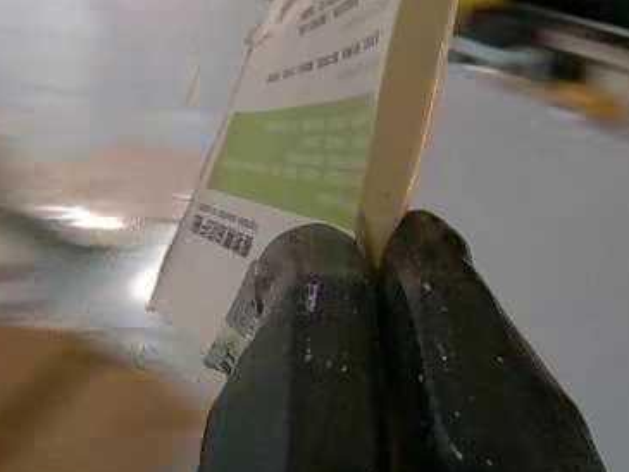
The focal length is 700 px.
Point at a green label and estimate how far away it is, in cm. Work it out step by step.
Pixel: (297, 159)
Edges: (280, 209), (311, 105)
Size in the image = √((311 - 280)² + (209 - 105)²) = 109 px
Real size ≈ 2.1 cm
Depth = focal length · real size / size in the image = 700 · 2.1 / 109 = 13.5 cm
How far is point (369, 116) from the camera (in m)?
0.099
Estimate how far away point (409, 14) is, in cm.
9.6
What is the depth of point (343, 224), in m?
0.099
